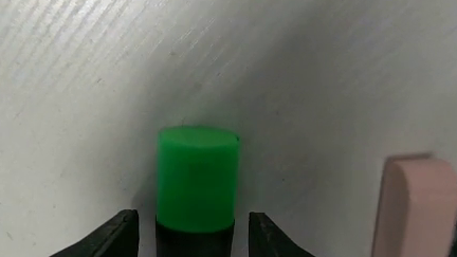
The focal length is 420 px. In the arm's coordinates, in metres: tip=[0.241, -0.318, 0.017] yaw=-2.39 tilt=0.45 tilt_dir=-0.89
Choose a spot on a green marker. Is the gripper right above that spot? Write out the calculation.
Green marker: at (196, 244)
Going straight down, the gripper lands at: (192, 220)
Error right in the picture ≈ 0.002 m
Error up in the picture ≈ -0.004 m
Picture right, in the arm's axes = (cos(yaw), sin(yaw)) = (cos(-2.39), sin(-2.39)) = (-0.731, -0.683)
Picture up, in the arm's axes = (-sin(yaw), cos(yaw)) = (0.683, -0.731)
Move = error right × picture right + error up × picture up = 0.002 × (-0.731, -0.683) + (-0.004) × (0.683, -0.731) = (-0.004, 0.002) m
Target = tip + move = (0.241, -0.318) + (-0.004, 0.002) = (0.237, -0.316) m
Length of the move = √((-0.004)² + 0.002²) = 0.004 m
Lined up (within 0.02 m)? 0.004 < 0.02, so yes
